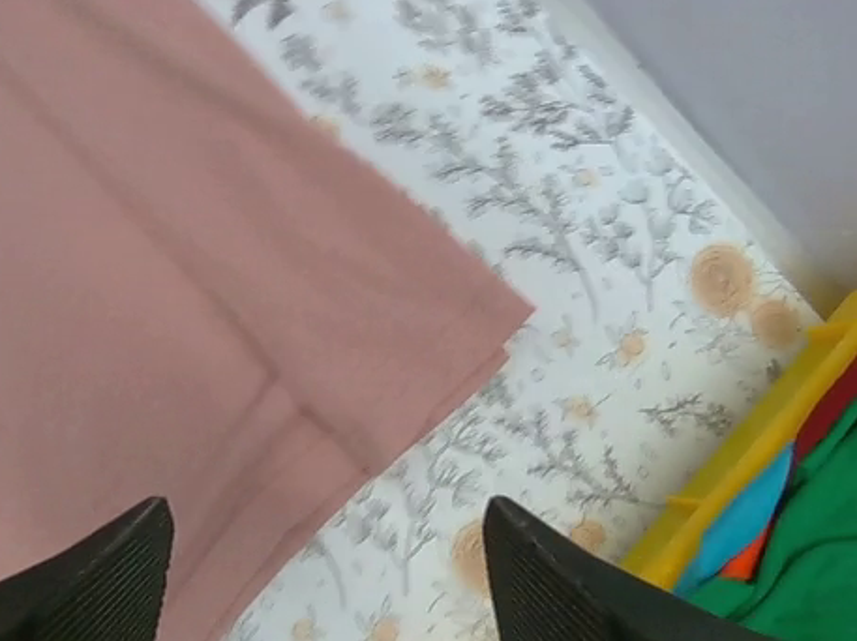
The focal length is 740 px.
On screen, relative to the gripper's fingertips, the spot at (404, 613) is lower.
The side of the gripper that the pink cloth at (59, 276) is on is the left.
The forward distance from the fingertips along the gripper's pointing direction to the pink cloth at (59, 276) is 0.197 meters.
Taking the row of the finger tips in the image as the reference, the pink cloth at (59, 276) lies above it.
